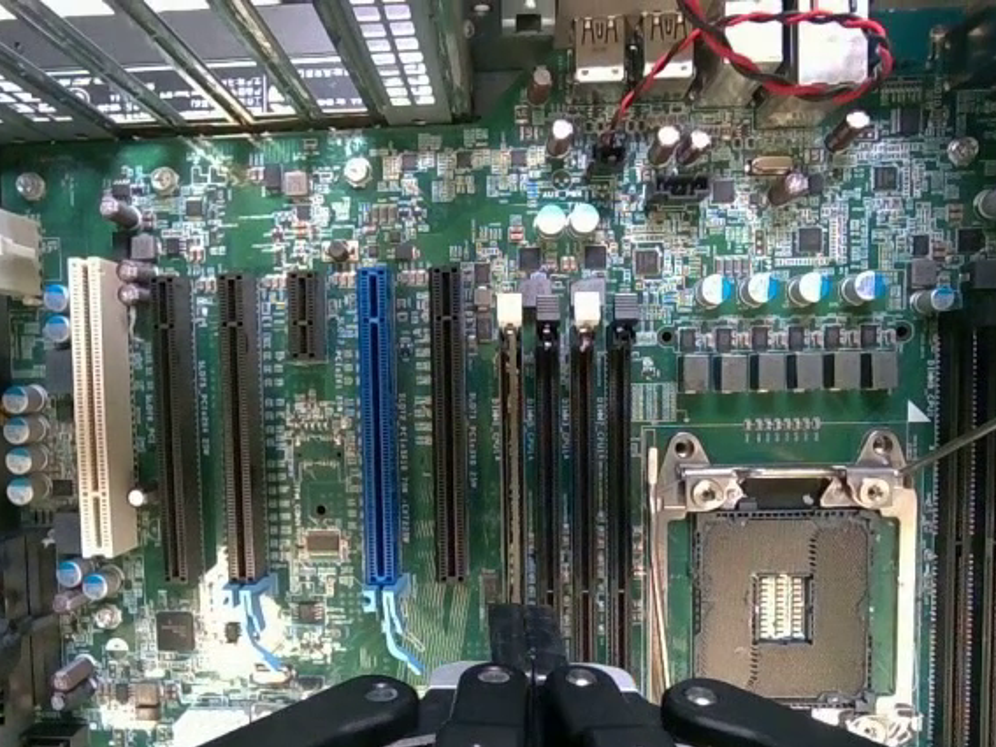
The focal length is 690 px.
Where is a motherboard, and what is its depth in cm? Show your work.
Location: (383, 385)
Endpoints: (36, 416), (940, 383)
Apparent size = sqrt((940 - 36)^2 + (416 - 383)^2) = 905 px
True size: about 26.5 cm
Distance = focal length * true size / apparent size = 690 * 26.5 / 905 = 20.2 cm
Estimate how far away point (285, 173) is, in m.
0.200
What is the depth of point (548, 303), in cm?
17.9
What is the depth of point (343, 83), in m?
0.200
